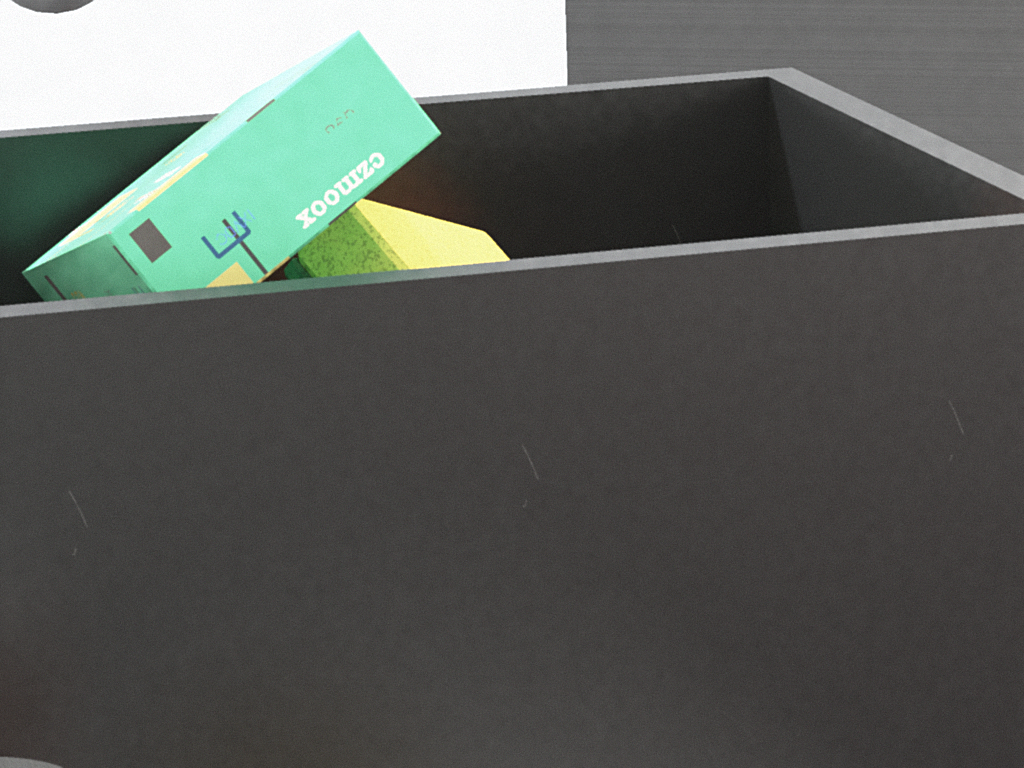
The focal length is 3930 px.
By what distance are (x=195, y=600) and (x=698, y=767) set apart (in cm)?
15.1

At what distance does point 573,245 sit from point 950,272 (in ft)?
0.830

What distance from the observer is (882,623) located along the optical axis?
1.082 m

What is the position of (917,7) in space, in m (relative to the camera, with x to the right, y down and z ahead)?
(0.263, -0.245, 2.553)

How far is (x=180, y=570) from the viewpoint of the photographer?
40.32 inches

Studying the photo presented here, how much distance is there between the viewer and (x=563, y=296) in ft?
3.396

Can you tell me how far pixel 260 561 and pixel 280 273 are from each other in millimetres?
255

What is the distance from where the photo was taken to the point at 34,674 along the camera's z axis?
1.020 meters

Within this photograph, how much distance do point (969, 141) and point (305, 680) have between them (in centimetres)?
158.4

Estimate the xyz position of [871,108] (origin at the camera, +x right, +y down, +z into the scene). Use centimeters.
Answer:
(11.3, -8.7, 123.8)

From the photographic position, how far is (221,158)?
107.1cm

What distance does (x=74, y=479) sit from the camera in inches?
39.80

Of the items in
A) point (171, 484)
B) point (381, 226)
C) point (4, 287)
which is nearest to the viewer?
point (171, 484)

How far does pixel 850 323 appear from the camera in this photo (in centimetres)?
105.9

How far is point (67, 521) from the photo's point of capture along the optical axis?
3.323 ft

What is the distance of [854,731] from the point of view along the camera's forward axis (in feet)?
3.569

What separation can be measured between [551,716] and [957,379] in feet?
0.471

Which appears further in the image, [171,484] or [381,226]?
[381,226]

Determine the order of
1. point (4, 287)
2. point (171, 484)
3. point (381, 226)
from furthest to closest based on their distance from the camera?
point (4, 287), point (381, 226), point (171, 484)

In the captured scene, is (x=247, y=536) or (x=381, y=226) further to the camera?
(x=381, y=226)

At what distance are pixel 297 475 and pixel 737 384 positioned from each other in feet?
0.400

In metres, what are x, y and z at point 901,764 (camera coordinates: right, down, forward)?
(0.108, 0.106, 1.094)

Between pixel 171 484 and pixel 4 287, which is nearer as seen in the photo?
pixel 171 484
